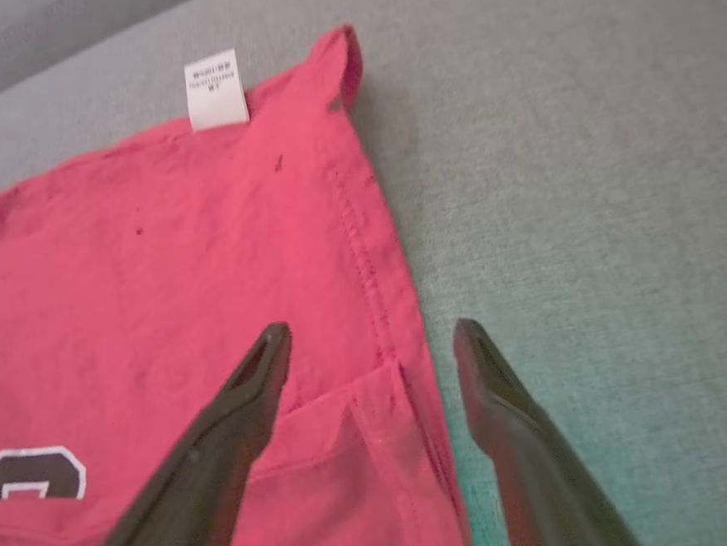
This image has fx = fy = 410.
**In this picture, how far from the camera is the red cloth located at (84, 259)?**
7.2 inches

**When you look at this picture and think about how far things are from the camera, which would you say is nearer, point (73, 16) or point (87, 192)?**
point (87, 192)

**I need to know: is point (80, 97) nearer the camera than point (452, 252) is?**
no

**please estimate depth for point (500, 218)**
5.9 inches

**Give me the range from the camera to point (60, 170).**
7.8 inches

